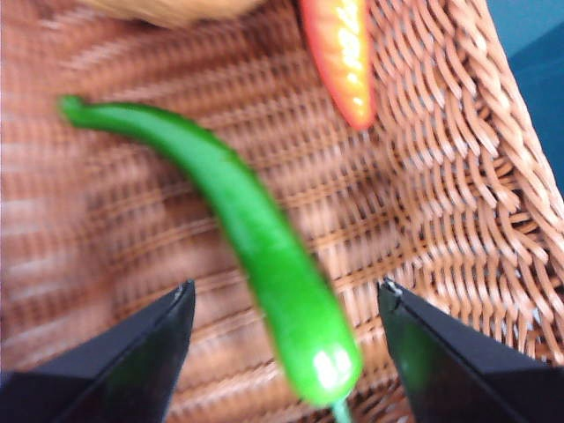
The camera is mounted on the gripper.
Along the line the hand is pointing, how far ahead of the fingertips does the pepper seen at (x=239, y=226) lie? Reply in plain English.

The forward distance from the fingertips along the approach axis to the pepper seen at (x=239, y=226) is 3.8 centimeters.

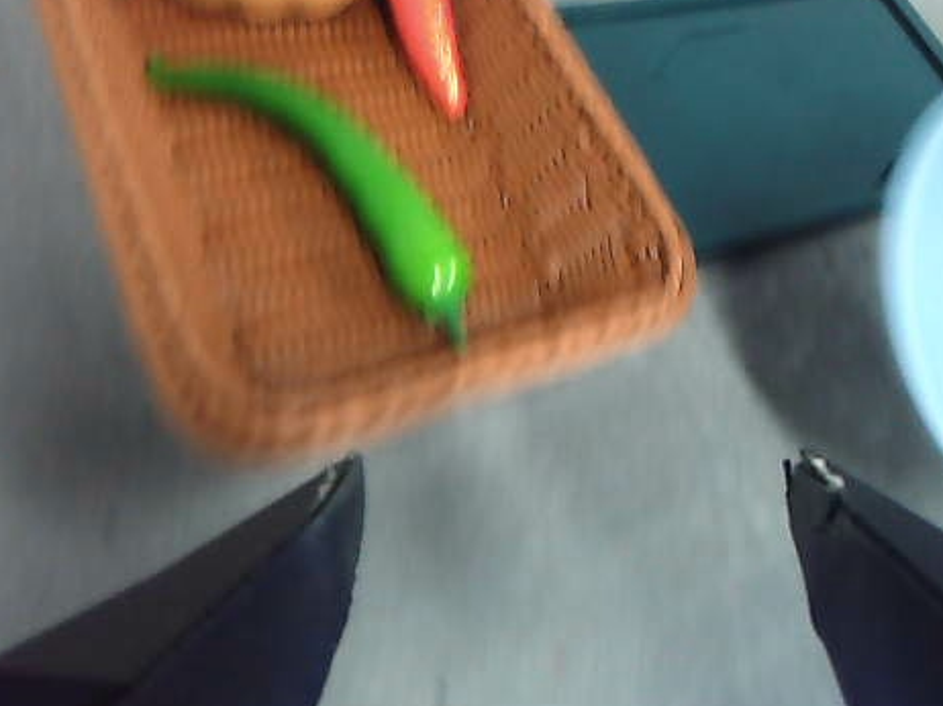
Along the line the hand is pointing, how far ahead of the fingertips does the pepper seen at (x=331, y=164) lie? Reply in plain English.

The forward distance from the fingertips along the approach axis to the pepper seen at (x=331, y=164) is 25.7 centimeters.

